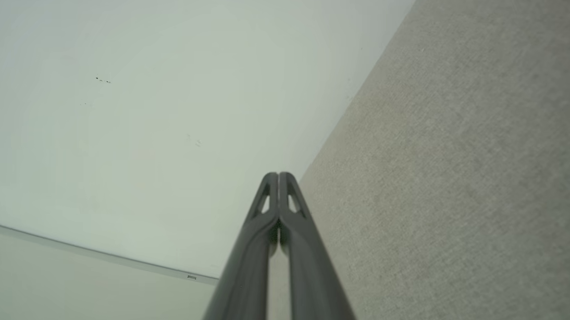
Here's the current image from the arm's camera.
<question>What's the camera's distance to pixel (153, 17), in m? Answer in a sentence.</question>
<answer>The camera is 0.534 m from pixel (153, 17).</answer>
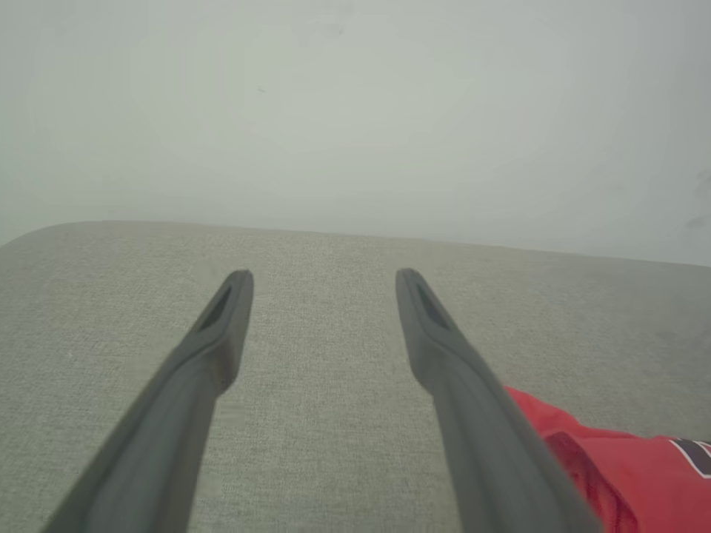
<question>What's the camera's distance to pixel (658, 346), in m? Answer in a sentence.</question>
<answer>The camera is 0.354 m from pixel (658, 346).</answer>
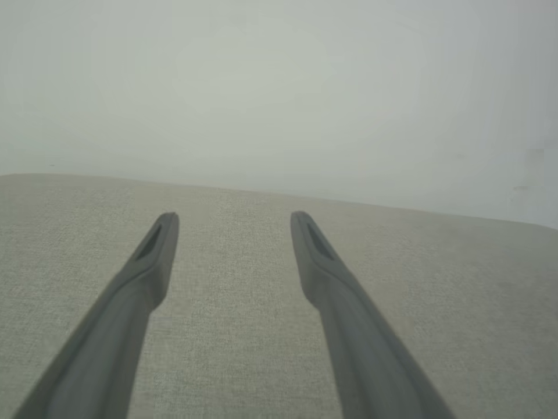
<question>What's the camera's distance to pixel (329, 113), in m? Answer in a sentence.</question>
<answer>The camera is 0.600 m from pixel (329, 113).</answer>
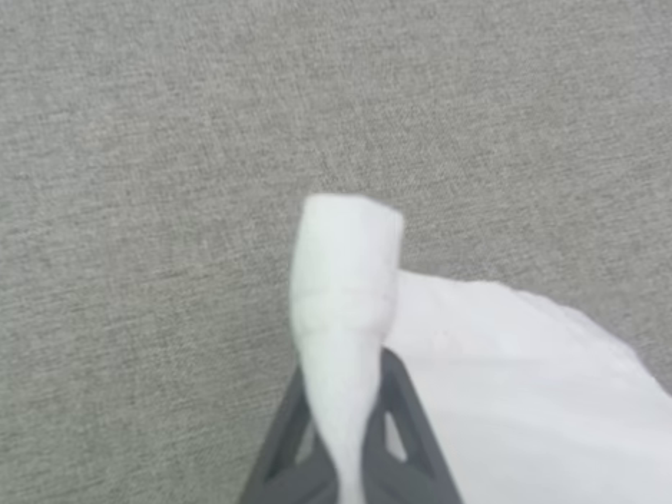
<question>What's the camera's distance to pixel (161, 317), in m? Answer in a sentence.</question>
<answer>The camera is 0.185 m from pixel (161, 317).</answer>
